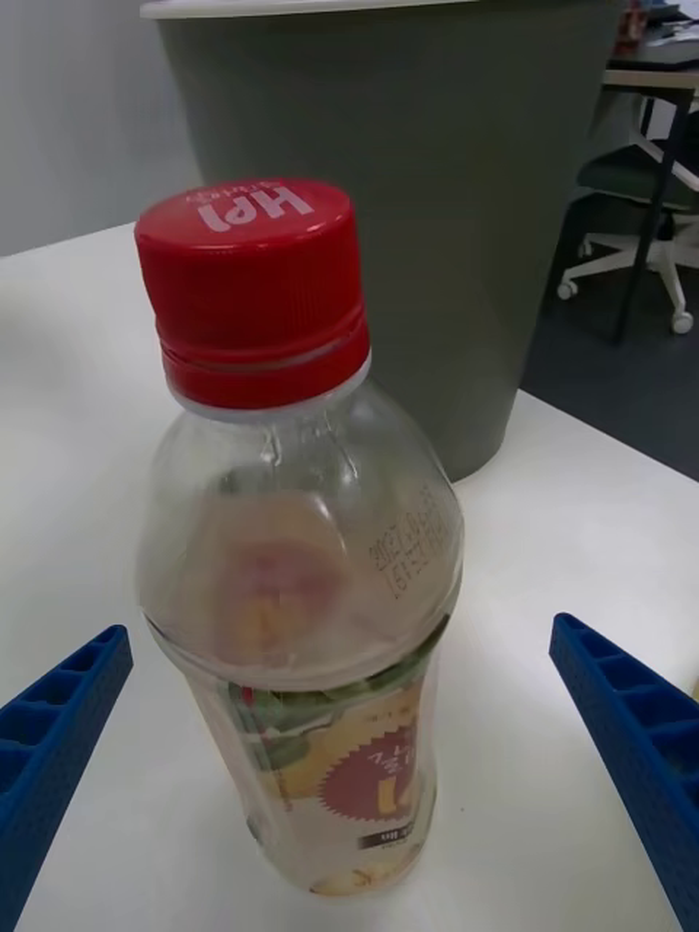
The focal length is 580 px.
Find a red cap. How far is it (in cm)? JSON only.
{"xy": [248, 296], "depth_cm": 7.1}
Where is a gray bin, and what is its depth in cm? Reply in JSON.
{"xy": [459, 160], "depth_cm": 20.7}
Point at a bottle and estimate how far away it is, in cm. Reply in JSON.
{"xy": [302, 558], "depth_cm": 9.2}
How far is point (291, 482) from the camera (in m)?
0.090
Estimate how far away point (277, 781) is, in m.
0.126
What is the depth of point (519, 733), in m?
0.230
